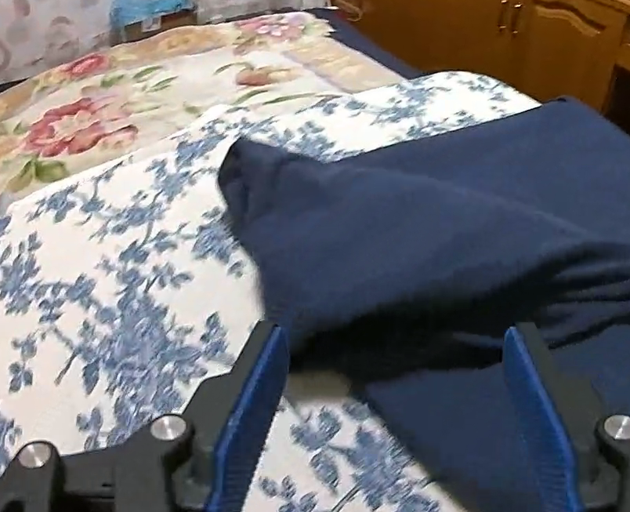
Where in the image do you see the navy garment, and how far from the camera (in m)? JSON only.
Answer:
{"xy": [483, 252], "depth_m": 0.210}

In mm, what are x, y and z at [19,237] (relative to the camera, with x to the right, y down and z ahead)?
(-209, -7, 292)

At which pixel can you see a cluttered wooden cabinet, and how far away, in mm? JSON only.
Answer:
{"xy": [483, 4], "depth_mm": 1339}

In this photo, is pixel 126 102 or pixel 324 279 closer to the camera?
pixel 324 279

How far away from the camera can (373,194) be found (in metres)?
0.241

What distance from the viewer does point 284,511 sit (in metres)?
0.177

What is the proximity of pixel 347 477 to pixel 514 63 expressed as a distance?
4.827 ft

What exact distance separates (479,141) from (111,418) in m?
0.306

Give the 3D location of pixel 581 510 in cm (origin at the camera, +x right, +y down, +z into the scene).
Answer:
(3.9, 4.1, 5.9)

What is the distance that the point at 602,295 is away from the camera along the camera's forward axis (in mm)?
206

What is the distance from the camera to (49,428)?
198 millimetres

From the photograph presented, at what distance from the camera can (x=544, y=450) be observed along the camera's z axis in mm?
78

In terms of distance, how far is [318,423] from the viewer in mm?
205

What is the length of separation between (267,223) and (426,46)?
65.54 inches

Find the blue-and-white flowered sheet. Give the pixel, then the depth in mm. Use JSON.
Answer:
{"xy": [91, 317], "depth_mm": 246}

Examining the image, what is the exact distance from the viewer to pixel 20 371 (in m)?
0.219

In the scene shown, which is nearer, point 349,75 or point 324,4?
point 349,75

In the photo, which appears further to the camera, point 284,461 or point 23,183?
point 23,183

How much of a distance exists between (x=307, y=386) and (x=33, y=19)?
6.547 feet

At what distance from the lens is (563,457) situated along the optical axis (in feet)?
0.224
